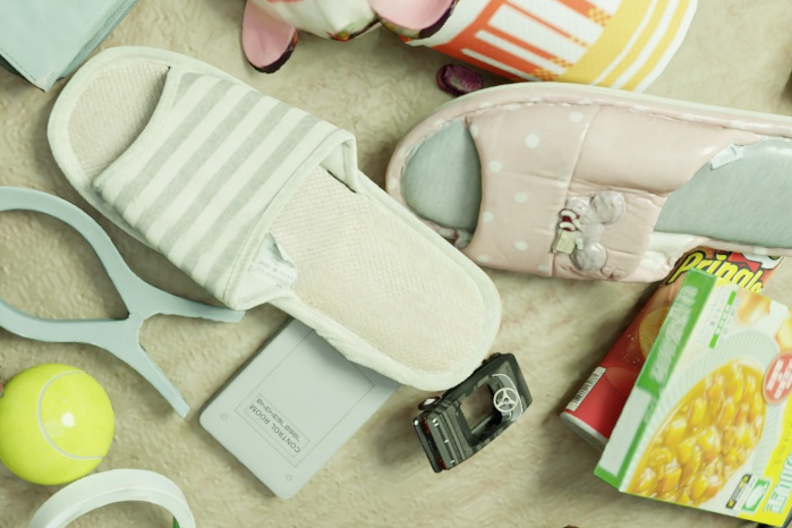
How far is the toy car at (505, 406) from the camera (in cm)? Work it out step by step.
Edge pixels: (422, 446), (524, 377)
True size ≈ 7.2 cm
Apparent size = √((524 - 422)² + (446 - 377)²) = 123 px
Focal length ≈ 1040 px
Depth = focal length × true size / apparent size = 1040 × 7.2 / 123 = 60.9 cm
